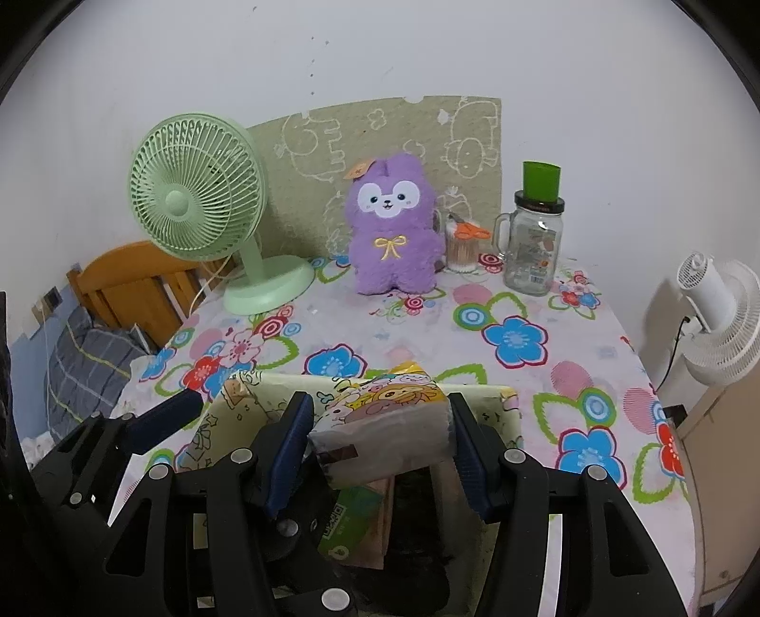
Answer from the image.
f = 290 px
Question: Grasp planning: width of the purple plush toy (meters)? No need to be exact.
Answer: About 0.12 m across.

Question: What's the distance to the purple plush toy from the camera position (meters)? No need to be exact.
Answer: The purple plush toy sits about 0.39 m away.

